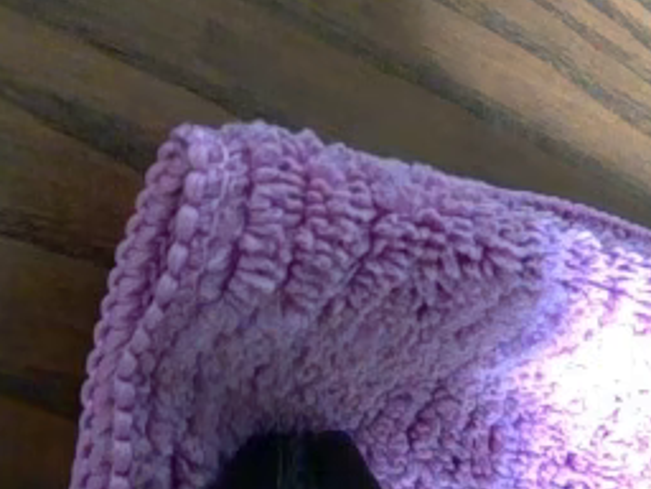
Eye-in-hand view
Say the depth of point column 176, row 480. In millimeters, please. 81 millimeters.
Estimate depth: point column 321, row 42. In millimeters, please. 100 millimeters.
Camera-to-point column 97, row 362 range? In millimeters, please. 83 millimeters.
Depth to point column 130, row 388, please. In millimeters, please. 80 millimeters.
